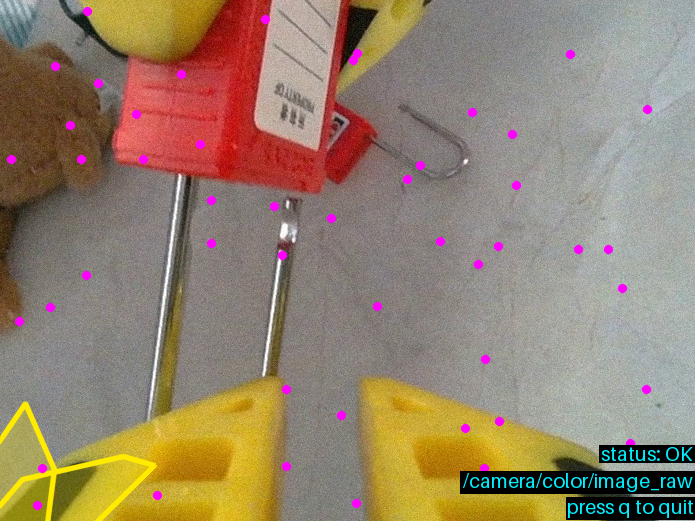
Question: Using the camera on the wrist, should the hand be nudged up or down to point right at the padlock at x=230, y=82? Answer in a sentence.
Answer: The gripper should go up.

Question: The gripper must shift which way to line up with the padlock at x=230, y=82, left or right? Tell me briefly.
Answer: The padlock at x=230, y=82? left.

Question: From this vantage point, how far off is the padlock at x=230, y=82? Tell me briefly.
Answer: 7.2cm or so.

